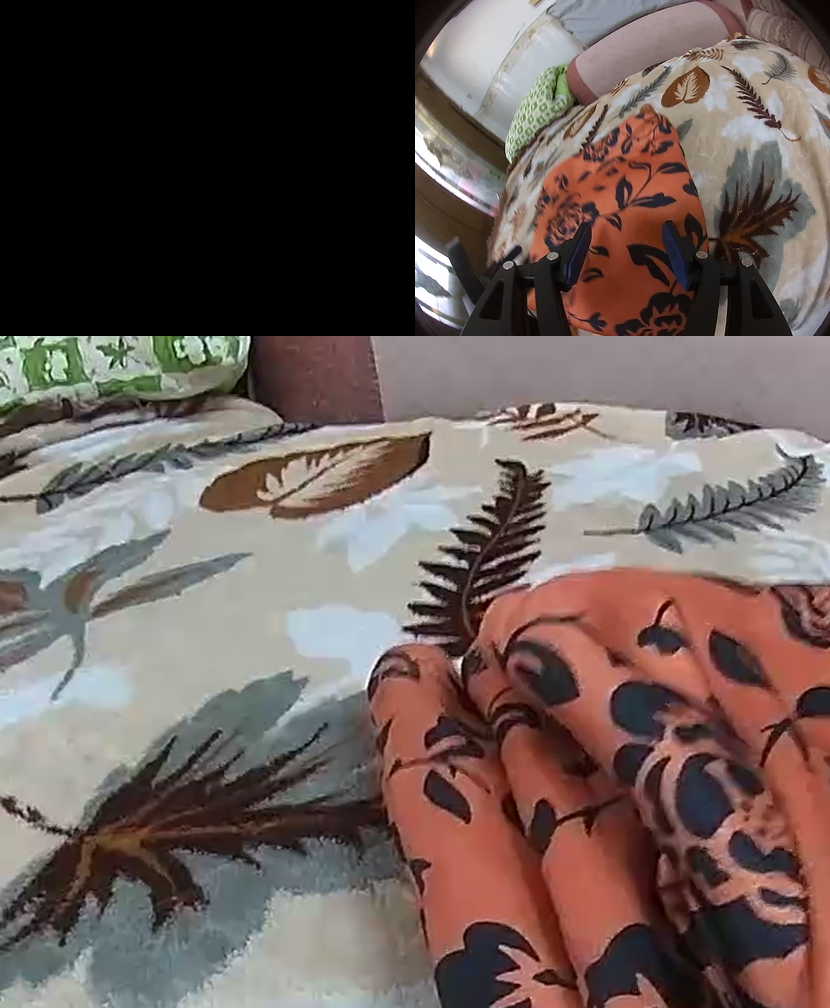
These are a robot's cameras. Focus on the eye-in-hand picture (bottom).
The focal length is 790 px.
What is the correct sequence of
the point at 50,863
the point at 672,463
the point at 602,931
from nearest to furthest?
the point at 602,931
the point at 50,863
the point at 672,463

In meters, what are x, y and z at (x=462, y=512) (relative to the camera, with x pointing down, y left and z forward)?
(-0.087, -0.026, 0.417)

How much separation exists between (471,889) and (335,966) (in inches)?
1.89

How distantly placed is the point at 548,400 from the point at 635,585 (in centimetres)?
46.8

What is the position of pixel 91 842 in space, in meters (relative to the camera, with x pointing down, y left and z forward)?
(0.048, 0.097, 0.216)

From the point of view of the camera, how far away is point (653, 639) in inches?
7.37

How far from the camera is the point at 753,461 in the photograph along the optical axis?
1.657 ft

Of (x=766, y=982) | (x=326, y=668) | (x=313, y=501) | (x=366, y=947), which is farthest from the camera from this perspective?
(x=313, y=501)

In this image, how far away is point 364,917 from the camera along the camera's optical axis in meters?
0.189

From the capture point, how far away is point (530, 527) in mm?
403

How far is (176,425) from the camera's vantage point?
54.6 centimetres

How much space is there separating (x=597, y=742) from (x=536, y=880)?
29 mm

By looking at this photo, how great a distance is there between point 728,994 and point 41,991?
15.8 cm

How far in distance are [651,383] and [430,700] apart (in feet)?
1.718

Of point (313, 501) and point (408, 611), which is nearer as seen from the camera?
point (408, 611)

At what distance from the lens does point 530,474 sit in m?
0.469

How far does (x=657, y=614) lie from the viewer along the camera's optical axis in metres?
0.197

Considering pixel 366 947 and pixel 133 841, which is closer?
pixel 366 947

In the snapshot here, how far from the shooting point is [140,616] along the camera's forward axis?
33.5 cm

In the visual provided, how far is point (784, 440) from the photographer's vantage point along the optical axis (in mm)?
553

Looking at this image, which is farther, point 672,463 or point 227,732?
point 672,463

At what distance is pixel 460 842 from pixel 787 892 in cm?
7.1

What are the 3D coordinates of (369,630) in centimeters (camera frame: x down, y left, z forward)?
(-1.7, 1.8, 31.7)
